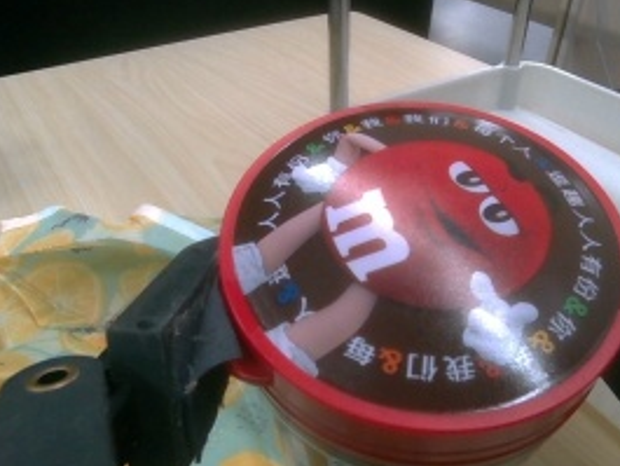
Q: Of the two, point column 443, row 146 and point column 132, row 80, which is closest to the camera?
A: Point column 443, row 146.
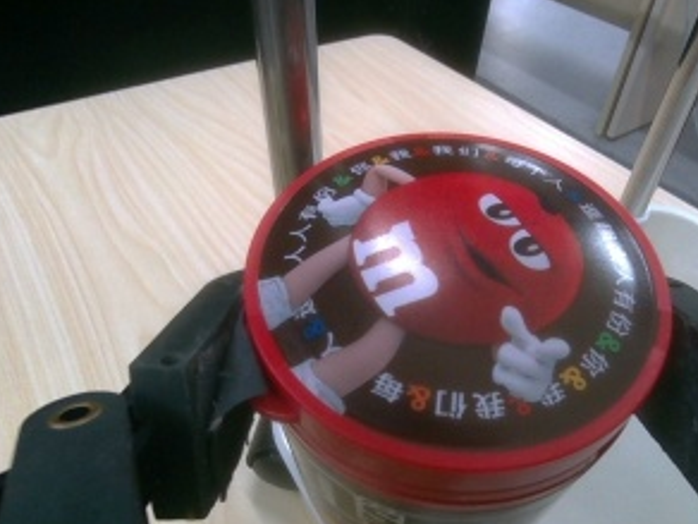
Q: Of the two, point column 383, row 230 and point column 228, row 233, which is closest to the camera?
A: Point column 383, row 230.
